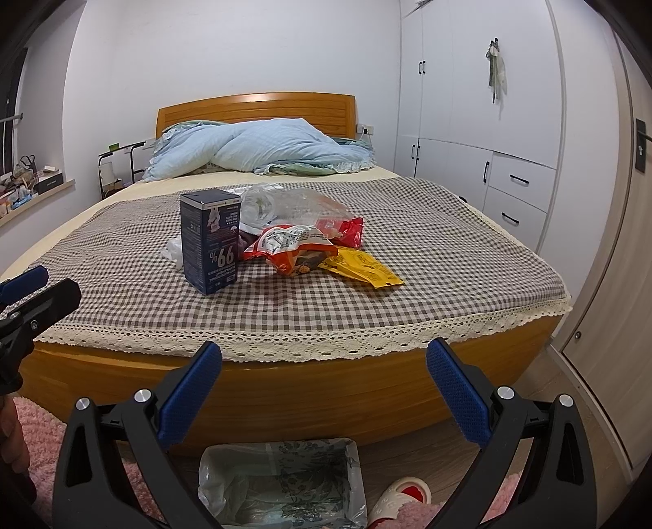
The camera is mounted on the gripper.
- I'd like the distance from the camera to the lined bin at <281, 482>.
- Roughly 40.5 cm from the viewpoint.
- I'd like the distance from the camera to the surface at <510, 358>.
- Roughly 38.6 cm from the viewpoint.
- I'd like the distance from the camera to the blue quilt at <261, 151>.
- Roughly 120.0 cm from the viewpoint.
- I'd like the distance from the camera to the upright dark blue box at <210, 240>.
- Roughly 28.7 cm from the viewpoint.
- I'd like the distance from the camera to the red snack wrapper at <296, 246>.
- Roughly 33.7 cm from the viewpoint.
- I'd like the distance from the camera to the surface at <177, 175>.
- Roughly 134.5 cm from the viewpoint.
